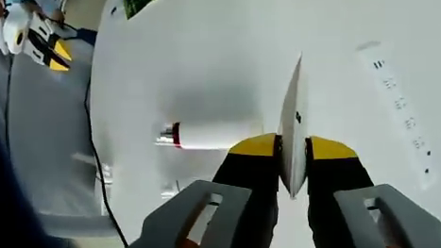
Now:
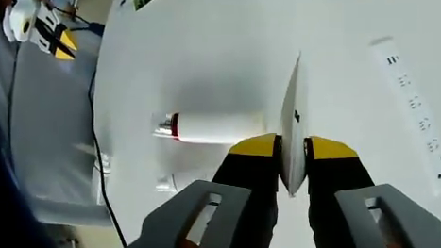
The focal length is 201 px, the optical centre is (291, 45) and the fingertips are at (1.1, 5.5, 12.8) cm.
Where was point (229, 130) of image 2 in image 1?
[227, 136]
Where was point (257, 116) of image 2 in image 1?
[252, 122]
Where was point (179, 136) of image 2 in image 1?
[181, 144]
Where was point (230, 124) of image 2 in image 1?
[228, 130]
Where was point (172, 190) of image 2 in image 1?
[175, 195]
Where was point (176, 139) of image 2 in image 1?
[177, 146]
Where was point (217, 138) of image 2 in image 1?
[217, 144]
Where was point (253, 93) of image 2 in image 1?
[247, 100]
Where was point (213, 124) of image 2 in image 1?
[213, 131]
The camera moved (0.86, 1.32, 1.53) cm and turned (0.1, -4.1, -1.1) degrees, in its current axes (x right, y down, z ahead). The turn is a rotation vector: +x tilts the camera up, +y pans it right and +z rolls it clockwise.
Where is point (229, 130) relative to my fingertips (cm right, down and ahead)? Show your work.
Same point in image 1: (227, 136)
Lens distortion: too large to triangulate
Depth ≈ 21.8 cm
Right of the camera ≈ -7.5 cm
Down from the camera ≈ 10.3 cm
Offset = (right, down, depth) - fingertips = (-7.5, 10.3, 21.8) - (1.1, 5.5, 12.8) = (-8.6, 4.8, 9.0) cm
Would closing now pinch that exact spot? no
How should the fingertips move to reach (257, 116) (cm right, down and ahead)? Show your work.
Same point in image 1: (252, 122)
Lens distortion: small
Without the rotation = (252, 122) rotated by (-0.1, 4.1, 1.1) degrees = (265, 121)
Parallax in x = 265 - 257 = 8 px, too small to triangulate
Depth ≈ 24.2 cm
Right of the camera ≈ -4.4 cm
Down from the camera ≈ 9.1 cm
Offset = (right, down, depth) - fingertips = (-4.4, 9.1, 24.2) - (1.1, 5.5, 12.8) = (-5.5, 3.6, 11.4) cm
Would closing now pinch that exact spot? no
